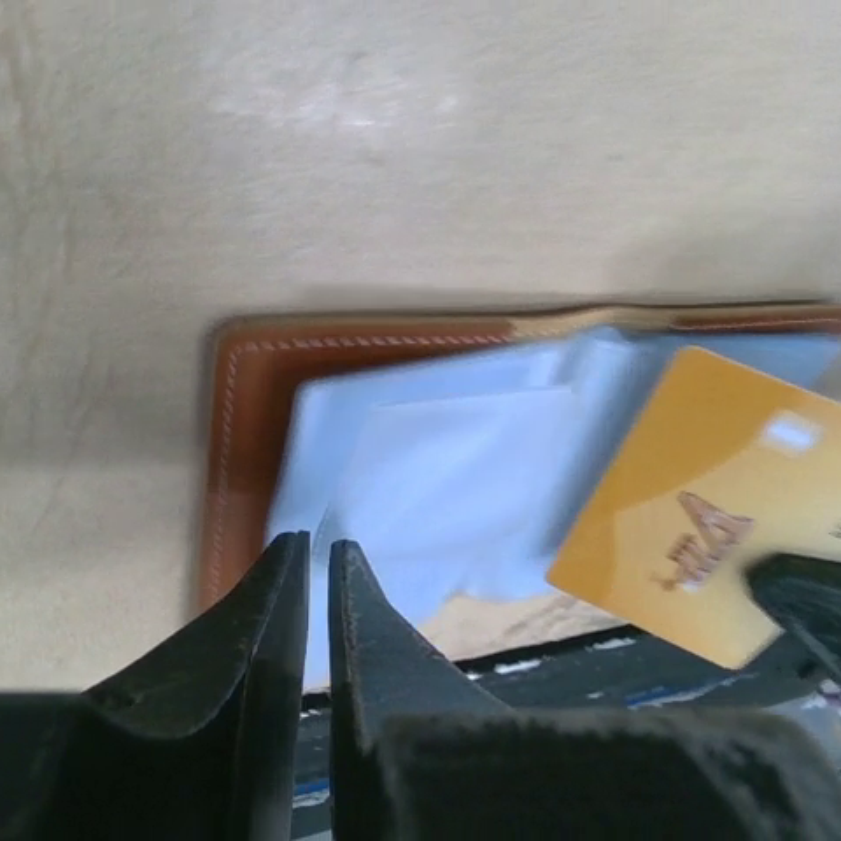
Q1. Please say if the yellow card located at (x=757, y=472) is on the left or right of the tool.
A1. Right

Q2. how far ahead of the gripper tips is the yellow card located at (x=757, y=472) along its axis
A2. Roughly 1.8 centimeters

